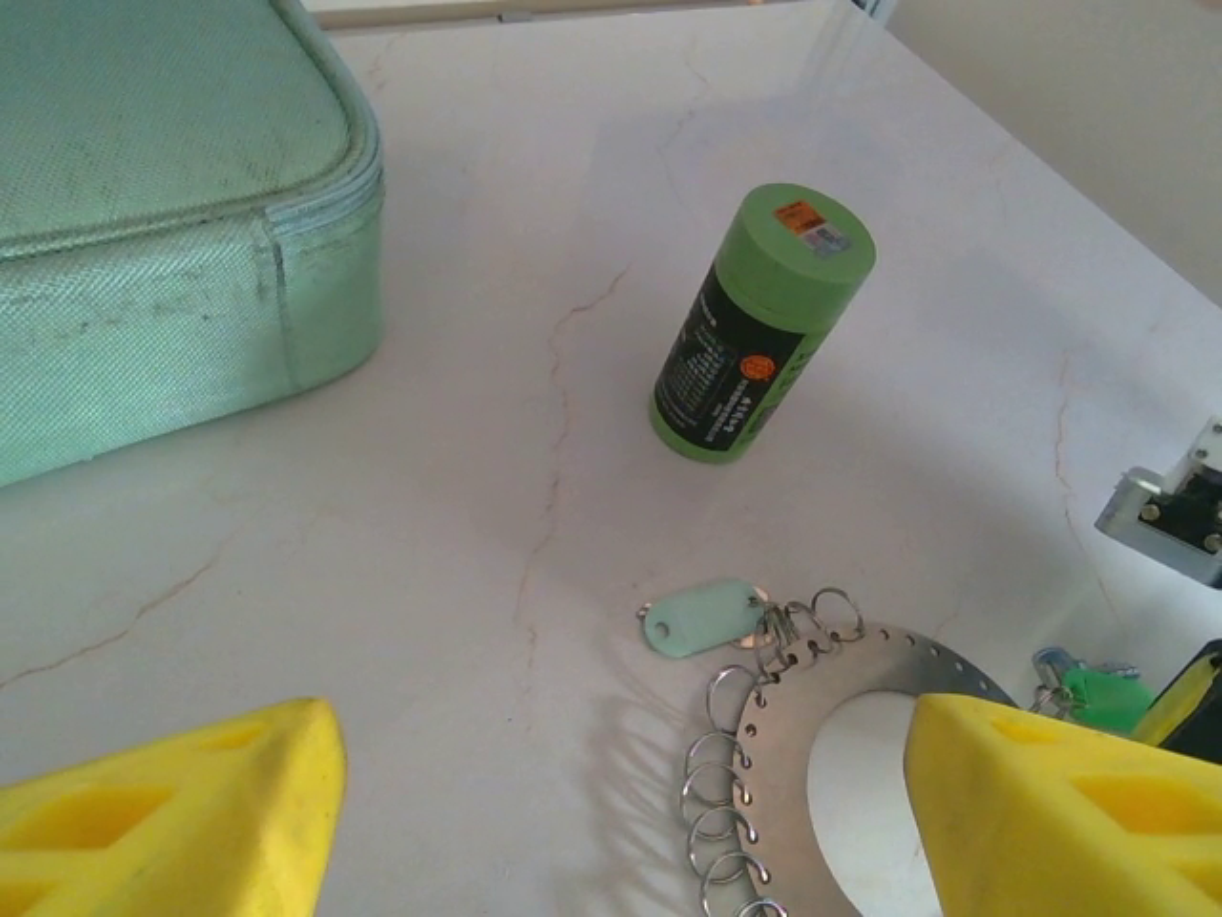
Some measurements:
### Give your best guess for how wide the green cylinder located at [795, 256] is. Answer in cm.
about 4.6 cm

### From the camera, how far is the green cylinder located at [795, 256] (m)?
about 0.241 m

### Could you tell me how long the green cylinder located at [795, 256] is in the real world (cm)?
about 11.3 cm

